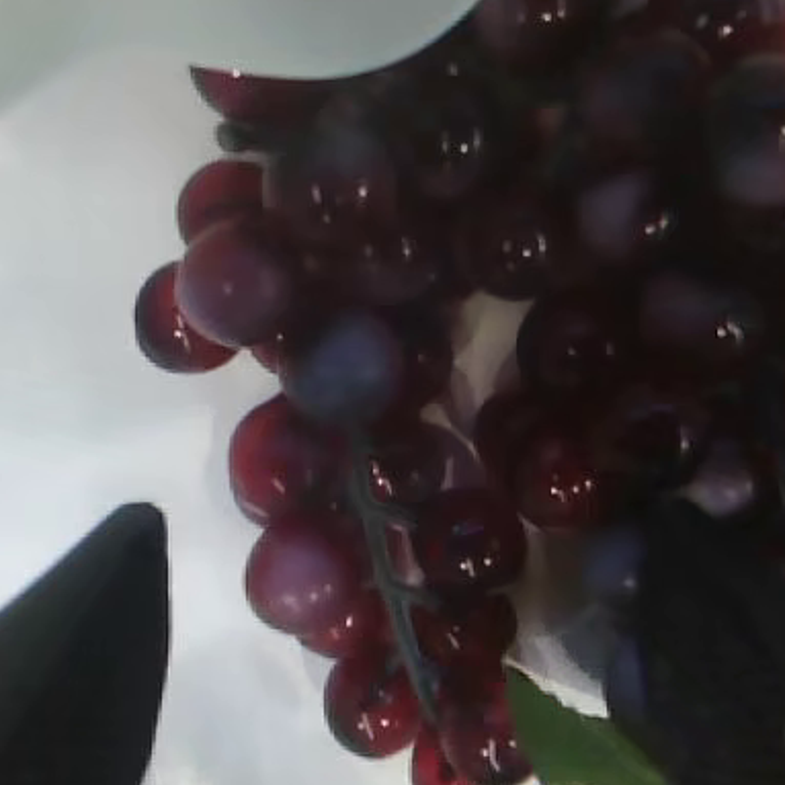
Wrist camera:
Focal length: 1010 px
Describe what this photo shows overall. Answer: A bunch of dark red grapes, possibly artificial, fills much of the view, with a thin green stem running through it and part of a green leaf near the bottom. Two dark gripper fingers reach in from the lower left and lower right. The background is pale, and a smooth pale grey shape covers part of the top.
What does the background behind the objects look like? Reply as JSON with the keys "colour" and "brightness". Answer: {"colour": "white to pale grey", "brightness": "bright"}
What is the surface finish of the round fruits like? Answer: Smooth and glossy, with small bright highlights
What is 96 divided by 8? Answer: 12
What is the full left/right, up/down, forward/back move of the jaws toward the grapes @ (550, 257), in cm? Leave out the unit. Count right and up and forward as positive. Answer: [+2.1, +2.8, +3.5]
